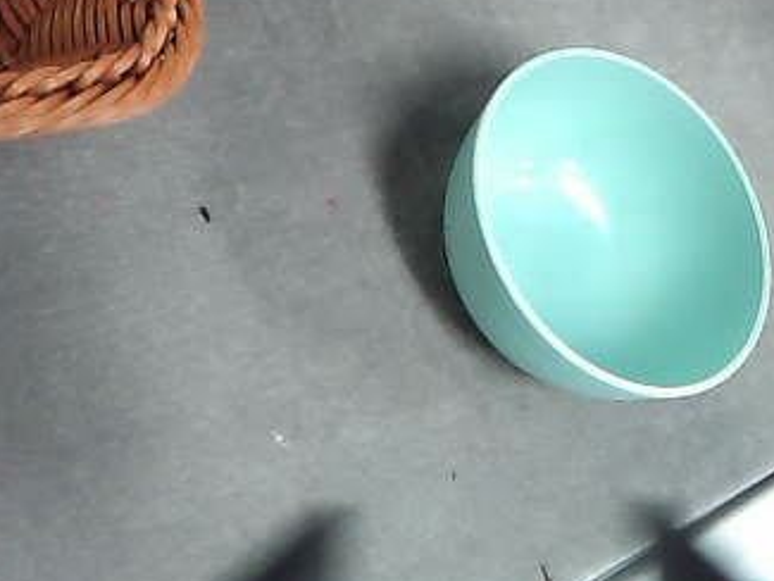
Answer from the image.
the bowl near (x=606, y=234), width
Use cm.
12.0 cm.
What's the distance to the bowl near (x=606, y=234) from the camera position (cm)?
41.0 cm.
